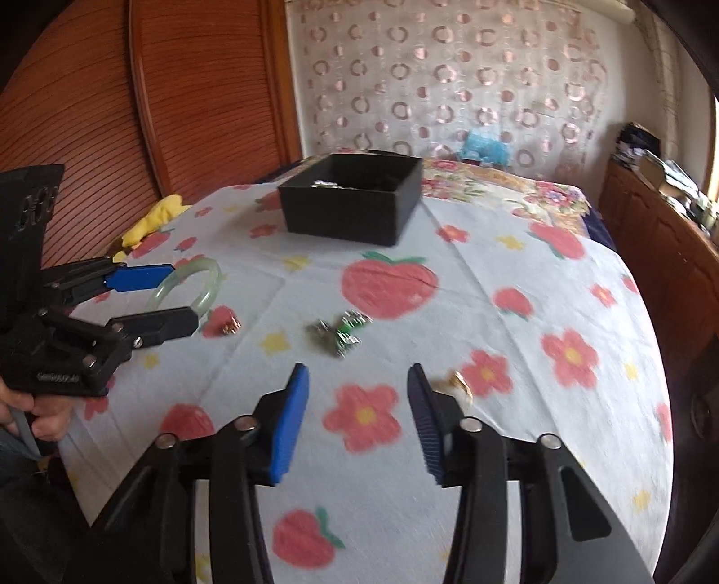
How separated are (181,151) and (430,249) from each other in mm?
986

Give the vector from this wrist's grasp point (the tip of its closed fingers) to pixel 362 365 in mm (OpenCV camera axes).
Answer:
(2, 3, 43)

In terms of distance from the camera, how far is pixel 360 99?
5.605 feet

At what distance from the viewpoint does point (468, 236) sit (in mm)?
270

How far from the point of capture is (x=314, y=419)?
0.485 ft

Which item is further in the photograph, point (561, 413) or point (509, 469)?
point (561, 413)

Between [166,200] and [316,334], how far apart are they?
0.668 metres

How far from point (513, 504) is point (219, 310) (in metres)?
0.254

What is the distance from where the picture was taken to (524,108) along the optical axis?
1284 millimetres

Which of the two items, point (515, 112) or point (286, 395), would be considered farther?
point (515, 112)

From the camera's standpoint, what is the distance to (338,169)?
0.345 m

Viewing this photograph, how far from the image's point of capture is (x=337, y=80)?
64.37 inches

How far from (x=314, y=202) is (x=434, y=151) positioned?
197.1 cm

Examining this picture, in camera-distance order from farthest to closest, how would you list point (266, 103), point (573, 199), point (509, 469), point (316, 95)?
point (316, 95)
point (266, 103)
point (573, 199)
point (509, 469)

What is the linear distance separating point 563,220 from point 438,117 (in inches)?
50.66

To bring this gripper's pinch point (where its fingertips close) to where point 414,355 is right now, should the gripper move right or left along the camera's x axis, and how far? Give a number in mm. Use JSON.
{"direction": "right", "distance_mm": 35}

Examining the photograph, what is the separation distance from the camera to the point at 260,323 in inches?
8.04

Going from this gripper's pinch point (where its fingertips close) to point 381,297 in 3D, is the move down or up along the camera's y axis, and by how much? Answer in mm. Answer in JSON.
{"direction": "up", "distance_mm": 40}

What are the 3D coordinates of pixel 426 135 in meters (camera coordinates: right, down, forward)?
(0.506, -1.241, 1.740)

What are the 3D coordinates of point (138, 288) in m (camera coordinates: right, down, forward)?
(-0.169, -0.011, 0.163)

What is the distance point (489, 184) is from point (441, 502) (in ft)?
4.165

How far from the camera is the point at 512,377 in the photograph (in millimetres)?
154

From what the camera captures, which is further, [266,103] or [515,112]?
[515,112]

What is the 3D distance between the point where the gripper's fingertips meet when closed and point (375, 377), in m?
0.038

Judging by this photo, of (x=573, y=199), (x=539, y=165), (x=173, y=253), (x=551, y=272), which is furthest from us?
(x=539, y=165)

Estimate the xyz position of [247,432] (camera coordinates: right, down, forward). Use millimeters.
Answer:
(-32, 38, 70)

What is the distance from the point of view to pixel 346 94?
5.601ft
